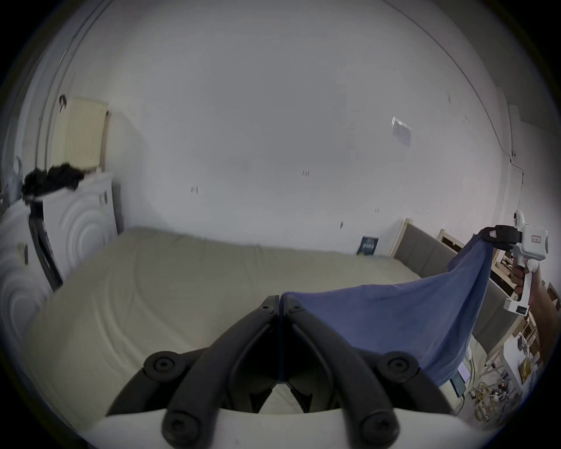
closest to lens, the spot at (268, 142) or the spot at (341, 254): the spot at (268, 142)
the spot at (413, 209) to the spot at (341, 254) straight line: 80.2 centimeters
dist the spot at (268, 142) to the spot at (209, 123): 36.8 centimeters
